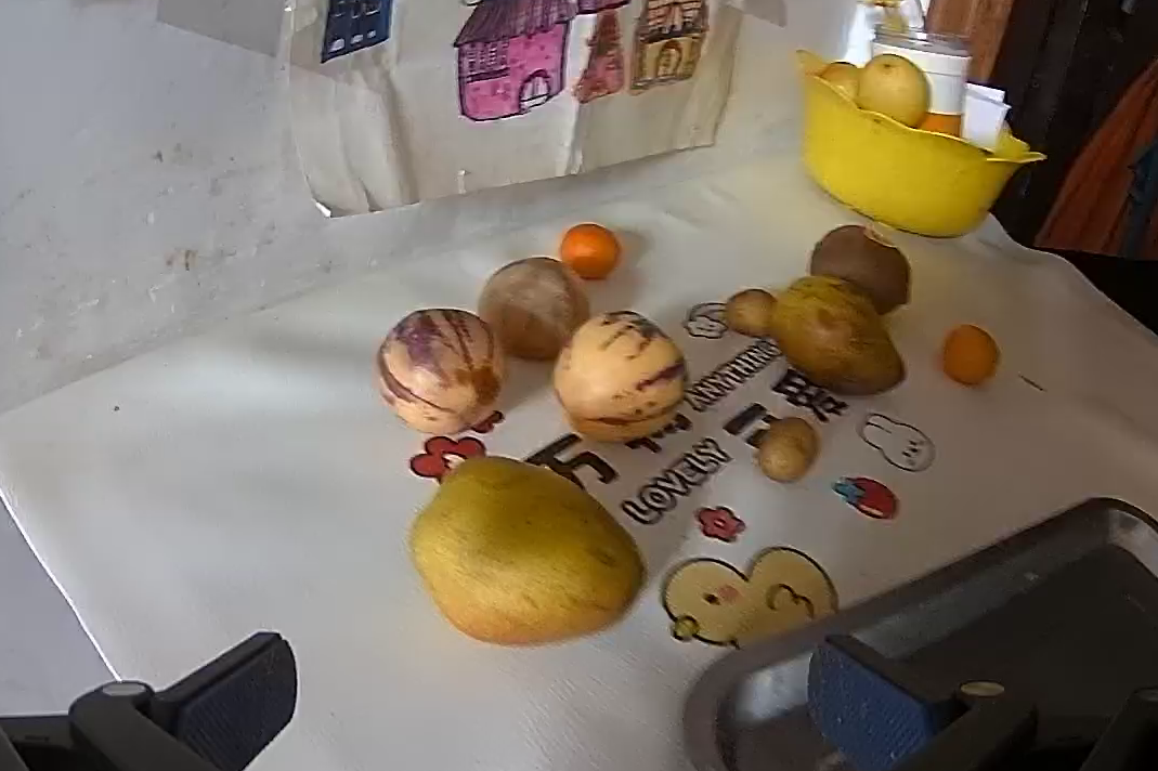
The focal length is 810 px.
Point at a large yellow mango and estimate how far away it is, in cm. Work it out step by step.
Pixel: (523, 552)
Opposite edges: (435, 491), (606, 628)
Apparent span = sqrt((606 - 435)^2 + (628 - 491)^2) = 219 px
Real span: about 6.5 cm
Distance = focal length * real span / apparent span = 810 * 6.5 / 219 = 24.0 cm
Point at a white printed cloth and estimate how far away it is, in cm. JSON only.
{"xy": [198, 497], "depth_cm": 27.2}
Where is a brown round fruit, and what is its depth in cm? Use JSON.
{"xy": [536, 308], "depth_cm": 35.2}
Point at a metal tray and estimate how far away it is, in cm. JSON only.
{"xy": [1076, 532], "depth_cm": 32.1}
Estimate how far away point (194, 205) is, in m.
0.31
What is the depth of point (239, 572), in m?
0.25
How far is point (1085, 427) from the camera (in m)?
0.42
